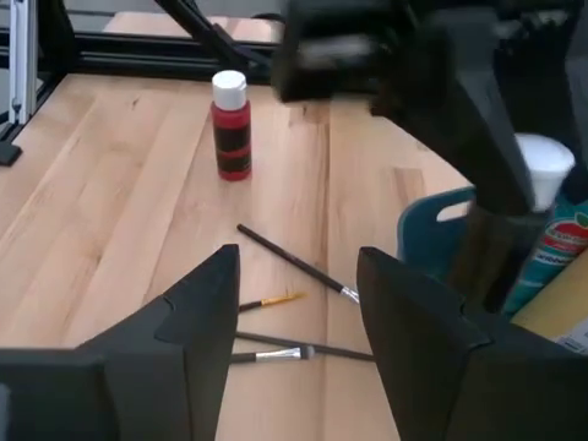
Prompt: From this vantage point, how far off is point (37, 124) in centimeters?
Response: 42.1 centimeters

Prompt: From this vantage point, how far off is point (109, 135) in centimeters?
Response: 41.4 centimeters

Prompt: From this vantage point, how far off is point (431, 116) in centimeters?
Response: 16.5 centimeters

Prompt: From this vantage point, how far off is point (315, 163) in centimeters?
Response: 40.5 centimeters

